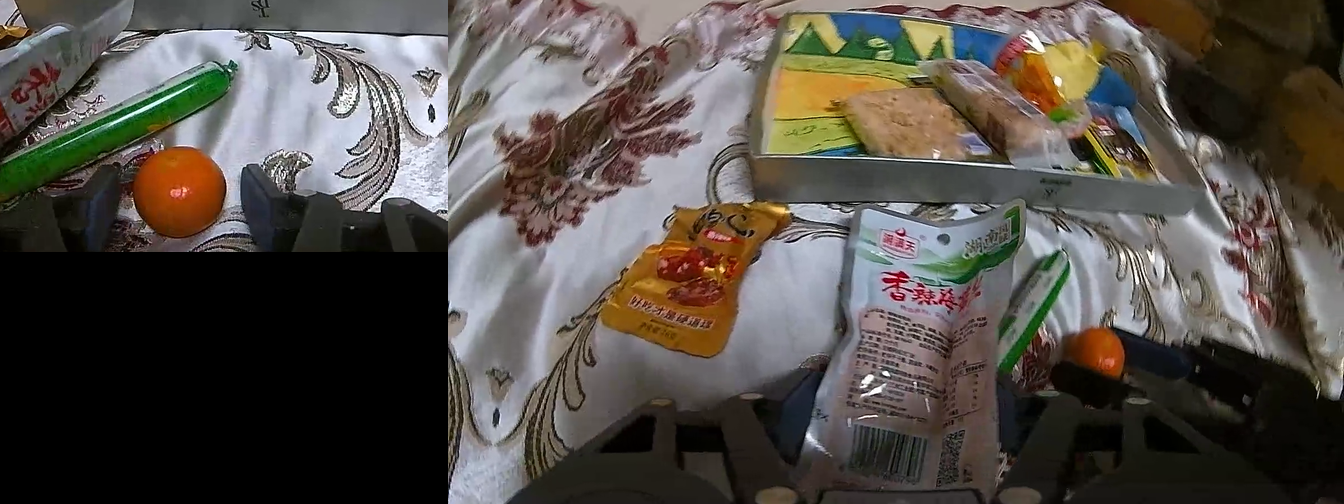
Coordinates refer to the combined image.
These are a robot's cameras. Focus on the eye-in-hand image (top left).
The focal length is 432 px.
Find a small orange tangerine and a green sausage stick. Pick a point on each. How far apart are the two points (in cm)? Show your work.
Small orange tangerine: at (178, 191), depth ≈ 13.0 cm
Green sausage stick: at (106, 130), depth ≈ 18.4 cm
Offset in the image plane ≈ 3.4 cm
Depth offset = 18.4 - 13.0 = 5.4 cm
Straight-line distance = sqrt(offset in the image plane^2 + depth offset^2) = sqrt(3.4^2 + 5.4^2) = 6.4 cm
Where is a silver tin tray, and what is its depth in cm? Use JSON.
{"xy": [290, 12], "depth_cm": 22.0}
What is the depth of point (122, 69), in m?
0.221
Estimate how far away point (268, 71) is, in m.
0.196
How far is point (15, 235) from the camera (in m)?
0.082
